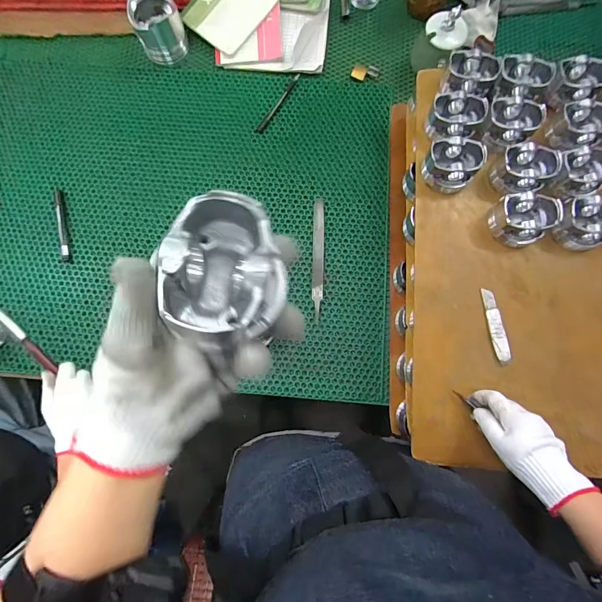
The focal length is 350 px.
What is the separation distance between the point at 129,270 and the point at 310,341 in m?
0.460

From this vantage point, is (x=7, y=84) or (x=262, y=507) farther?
(x=7, y=84)

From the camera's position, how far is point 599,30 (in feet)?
2.306

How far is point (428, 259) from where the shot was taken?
52.6 centimetres

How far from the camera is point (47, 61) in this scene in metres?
0.717

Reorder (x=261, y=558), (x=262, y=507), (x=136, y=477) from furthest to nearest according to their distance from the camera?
(x=262, y=507) > (x=261, y=558) > (x=136, y=477)

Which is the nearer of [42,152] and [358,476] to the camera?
[358,476]

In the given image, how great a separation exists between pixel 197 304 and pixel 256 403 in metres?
1.113

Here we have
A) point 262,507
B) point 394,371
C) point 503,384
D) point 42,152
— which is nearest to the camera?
point 262,507

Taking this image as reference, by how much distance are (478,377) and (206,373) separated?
0.424m

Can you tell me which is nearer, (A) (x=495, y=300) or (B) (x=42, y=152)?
(A) (x=495, y=300)

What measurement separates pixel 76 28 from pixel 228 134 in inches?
15.97

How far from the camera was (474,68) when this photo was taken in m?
0.556

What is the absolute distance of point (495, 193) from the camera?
55.3cm

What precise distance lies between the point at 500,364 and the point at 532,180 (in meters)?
0.274

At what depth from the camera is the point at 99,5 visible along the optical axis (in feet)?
2.365

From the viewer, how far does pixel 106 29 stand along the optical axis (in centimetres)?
71.5

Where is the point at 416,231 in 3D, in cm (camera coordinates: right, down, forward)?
(17.9, -10.8, 53.9)

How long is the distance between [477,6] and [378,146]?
1.217 ft

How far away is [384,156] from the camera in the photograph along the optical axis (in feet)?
2.219

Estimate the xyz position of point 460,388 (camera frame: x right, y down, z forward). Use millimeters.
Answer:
(229, 125, 496)

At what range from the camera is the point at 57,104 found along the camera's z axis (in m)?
0.700

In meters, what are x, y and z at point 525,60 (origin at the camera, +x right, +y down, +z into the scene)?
(0.353, -0.378, 0.543)
